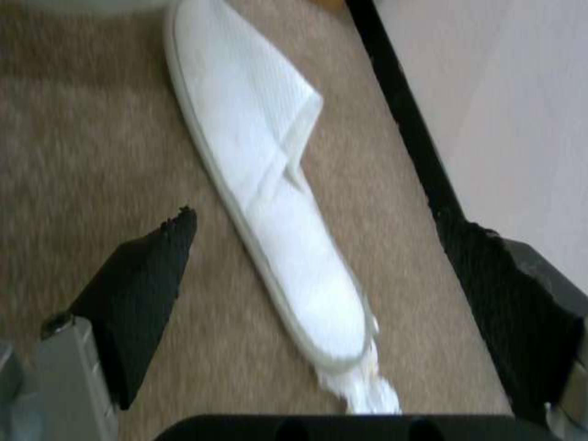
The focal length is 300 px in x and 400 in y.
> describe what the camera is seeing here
A white slipper lies on brown carpet between two black gripper fingers, with a crumpled white piece of something by its heel. A pale surface with a black strip along its edge runs down the right side. Part of a pale object shows at the top left.
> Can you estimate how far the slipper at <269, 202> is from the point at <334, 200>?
They're about 4.9 inches apart.
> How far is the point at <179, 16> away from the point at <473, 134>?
About 19.0 inches apart.
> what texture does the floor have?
It's a brown carpet with a fine, slightly streaky, speckled texture.
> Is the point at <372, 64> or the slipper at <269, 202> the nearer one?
It's the slipper at <269, 202>.
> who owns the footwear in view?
Can't tell from the photo.
